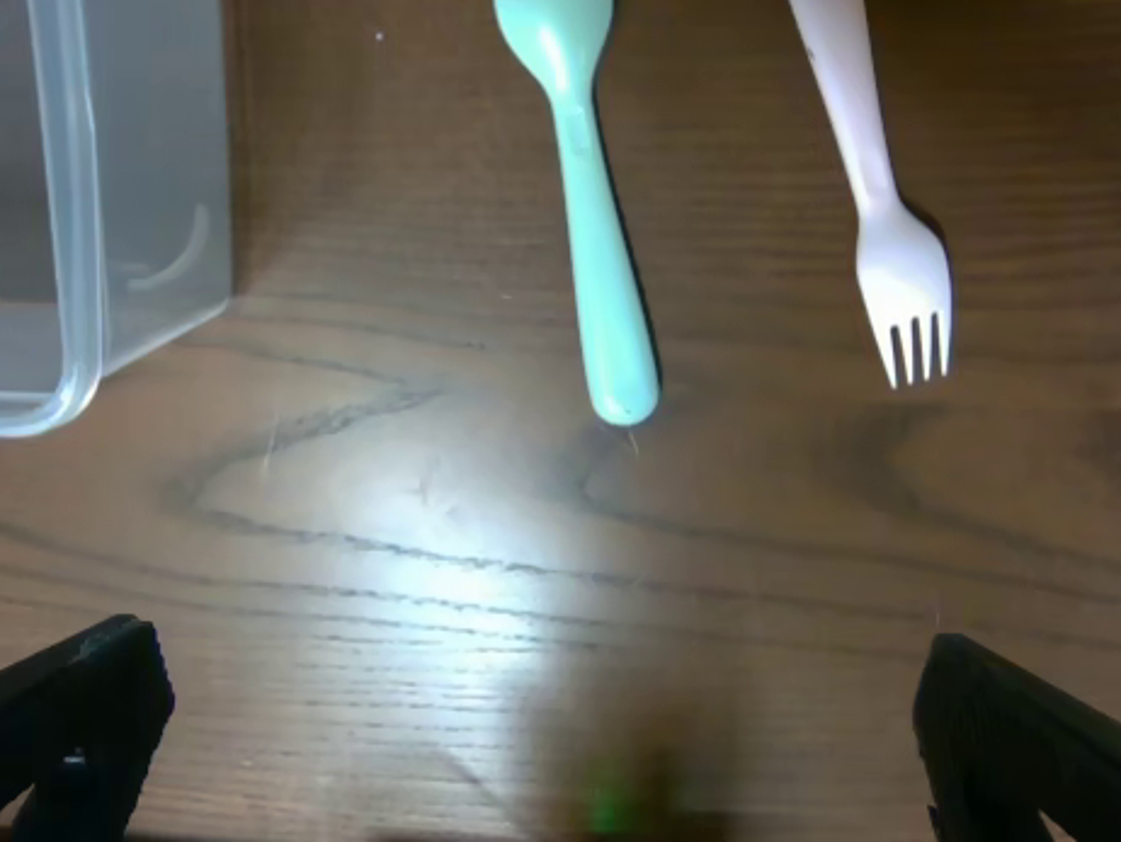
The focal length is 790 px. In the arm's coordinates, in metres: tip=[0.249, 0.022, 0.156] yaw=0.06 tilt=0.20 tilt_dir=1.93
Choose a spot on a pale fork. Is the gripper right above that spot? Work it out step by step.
Pale fork: pixel (865, 188)
Spot straight below the gripper: (562, 385)
Gap right in the picture ≈ 0.089 m
Gap up in the picture ≈ 0.063 m
Picture right, in the arm's axes = (cos(yaw), sin(yaw)) = (cos(0.06), sin(0.06)) = (0.998, 0.060)
Picture up, in the arm's axes = (-sin(yaw), cos(yaw)) = (-0.060, 0.998)
Move = gap right × picture right + gap up × picture up = 0.089 × (0.998, 0.060) + 0.063 × (-0.060, 0.998) = (0.085, 0.068) m
Target = tip + move = (0.249, 0.022) + (0.085, 0.068) = (0.334, 0.090) m
Length of the move = √(0.085² + 0.068²) = 0.109 m
Lined up (within 0.02 m)? 0.109 ≥ 0.02, so no
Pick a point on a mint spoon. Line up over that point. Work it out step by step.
Mint spoon: pixel (585, 188)
Spot straight below the gripper: (562, 385)
Gap right in the picture ≈ 0.007 m
Gap up in the picture ≈ 0.063 m
Picture right, in the arm's axes = (cos(yaw), sin(yaw)) = (cos(0.06), sin(0.06)) = (0.998, 0.060)
Picture up, in the arm's axes = (-sin(yaw), cos(yaw)) = (-0.060, 0.998)
Move = gap right × picture right + gap up × picture up = 0.007 × (0.998, 0.060) + 0.063 × (-0.060, 0.998) = (0.003, 0.063) m
Target = tip + move = (0.249, 0.022) + (0.003, 0.063) = (0.252, 0.085) m
Length of the move = √(0.003² + 0.063²) = 0.063 m
Lined up before moving (within 0.02 m)? 0.063 ≥ 0.02, so no
